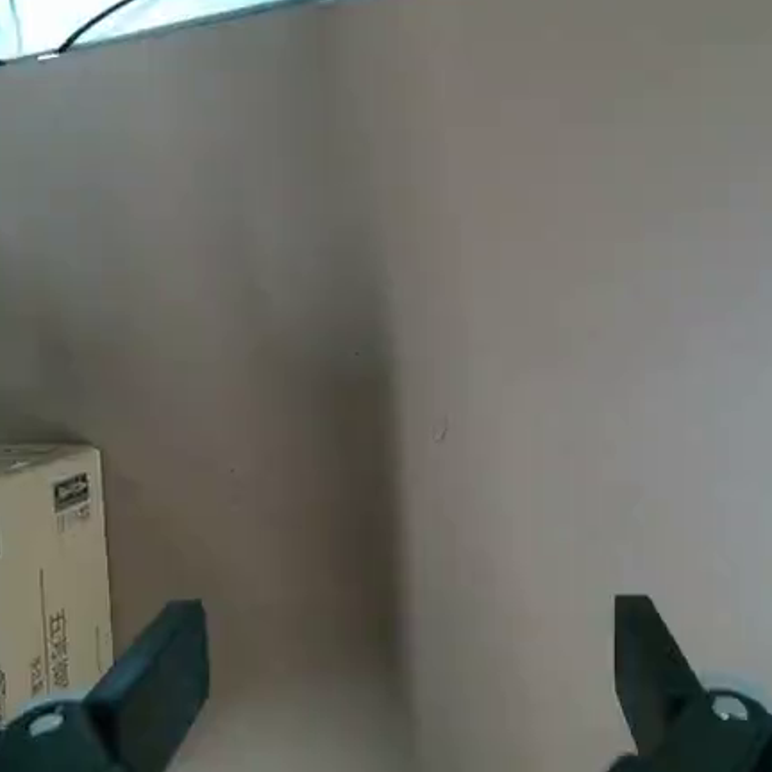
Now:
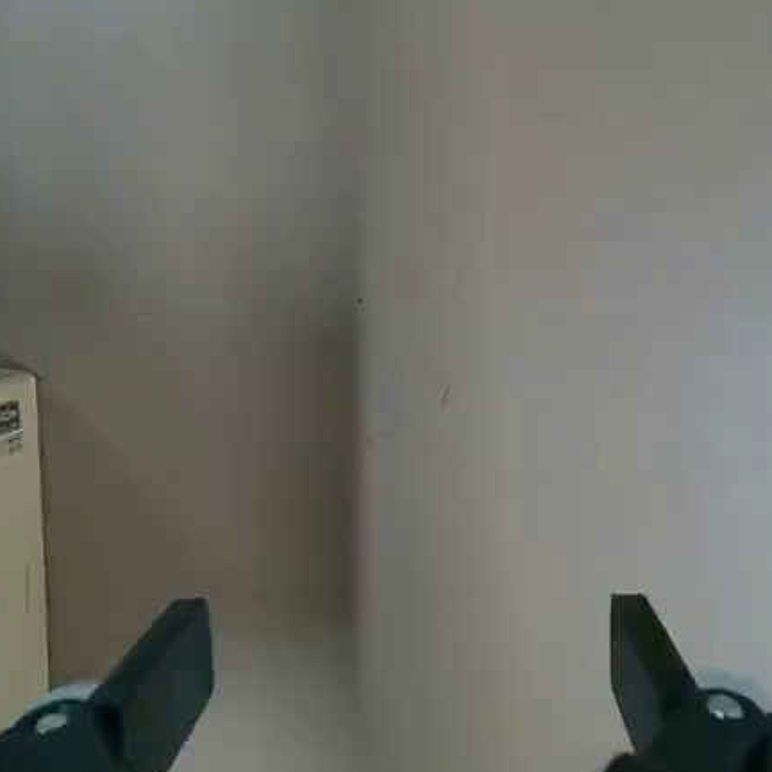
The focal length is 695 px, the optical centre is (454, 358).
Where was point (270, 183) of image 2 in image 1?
[294, 259]
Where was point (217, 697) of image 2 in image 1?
[280, 740]
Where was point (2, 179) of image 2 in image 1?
[61, 280]
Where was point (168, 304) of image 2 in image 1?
[212, 375]
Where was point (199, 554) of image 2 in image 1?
[254, 602]
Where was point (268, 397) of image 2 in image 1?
[307, 450]
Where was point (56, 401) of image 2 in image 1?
[117, 472]
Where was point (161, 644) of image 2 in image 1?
on the gripper
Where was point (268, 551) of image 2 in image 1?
[318, 593]
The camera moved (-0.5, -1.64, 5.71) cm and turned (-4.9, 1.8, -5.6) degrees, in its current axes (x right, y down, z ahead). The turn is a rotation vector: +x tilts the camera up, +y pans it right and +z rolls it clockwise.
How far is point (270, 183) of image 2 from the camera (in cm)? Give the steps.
Same point in image 1: (294, 259)
Lens distortion: small
Without the rotation = (294, 259) rotated by (4.9, -1.8, 5.6) degrees = (282, 180)
Disparity in x = 282 − 270 = 12 px
Pixels from centre = 282 − 454 = -172 px
Depth = (focal length × move right − pixels from centre × move ahead) / disparity = (695 × (-0.5) − (-172) × 5.71) / 12 = (-347.5 − (-982.12)) / 12 = 634.62 / 12 = 52.9 cm
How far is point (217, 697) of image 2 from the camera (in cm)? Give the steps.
Same point in image 1: (280, 740)
Lens distortion: small
Without the rotation = (280, 740) rotated by (4.9, -1.8, 5.6) degrees = (232, 650)
Disparity in y = 650 − 697 = -47 px
Pixels from centre = 650 − 358 = 292 px
Depth = (focal length × move down − pixels from centre × move ahead) / disparity = (695 × (-1.64) − 292 × 5.71) / (-47) = (-1139.8 − 1667.32) / (-47) = -2807.12 / (-47) = 59.7 cm
